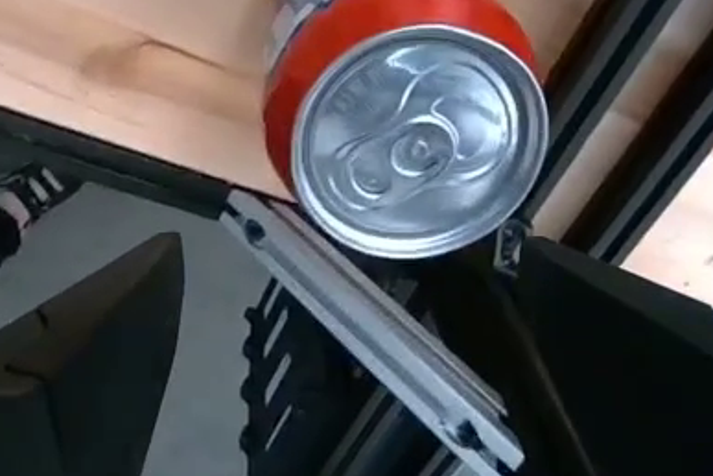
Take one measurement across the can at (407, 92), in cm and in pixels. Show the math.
Real size ≈ 5.8 cm
Opposite edges: (267, 82), (545, 102)
Size in pixels = √((545 − 267)² + (102 − 82)²) = 279 px
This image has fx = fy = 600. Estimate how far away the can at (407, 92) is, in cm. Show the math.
Depth = focal length × real size ÷ size in pixels = 600 × 5.8 ÷ 279 = 12.5 cm
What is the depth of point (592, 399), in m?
0.087
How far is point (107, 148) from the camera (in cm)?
25.2
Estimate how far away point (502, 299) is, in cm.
24.3
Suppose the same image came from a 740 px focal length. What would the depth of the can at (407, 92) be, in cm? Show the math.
Depth = focal length × real size ÷ size in pixels = 740 × 5.8 ÷ 279 = 15.4 cm
